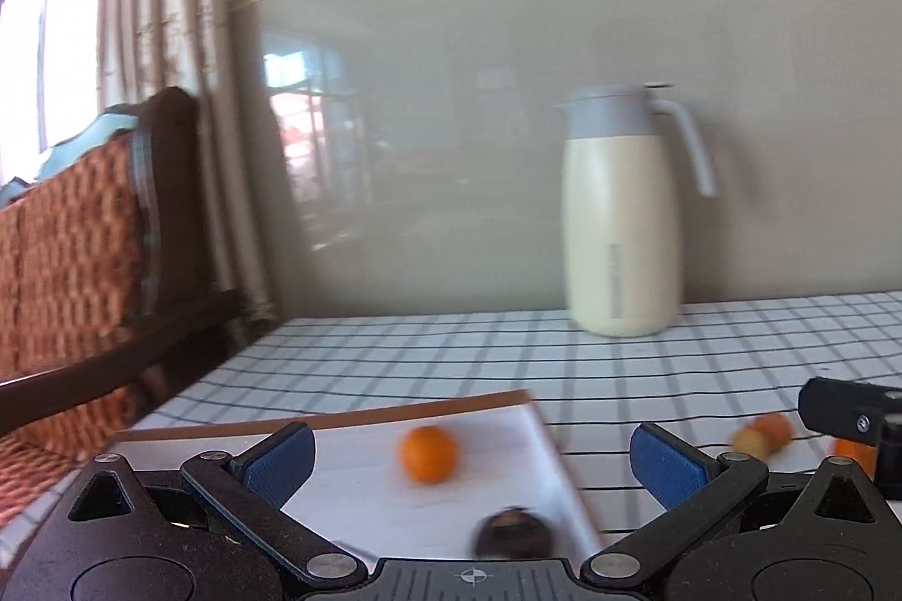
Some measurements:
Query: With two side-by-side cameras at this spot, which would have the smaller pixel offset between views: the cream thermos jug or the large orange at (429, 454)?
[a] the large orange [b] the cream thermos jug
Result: b
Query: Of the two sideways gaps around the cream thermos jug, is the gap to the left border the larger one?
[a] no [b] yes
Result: b
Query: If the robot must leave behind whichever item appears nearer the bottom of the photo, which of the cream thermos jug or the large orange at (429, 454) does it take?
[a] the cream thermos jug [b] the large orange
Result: a
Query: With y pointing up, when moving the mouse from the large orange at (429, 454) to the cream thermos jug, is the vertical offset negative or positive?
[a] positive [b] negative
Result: a
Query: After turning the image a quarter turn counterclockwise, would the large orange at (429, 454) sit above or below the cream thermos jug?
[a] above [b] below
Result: b
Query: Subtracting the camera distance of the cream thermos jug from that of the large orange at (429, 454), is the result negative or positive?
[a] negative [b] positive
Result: a
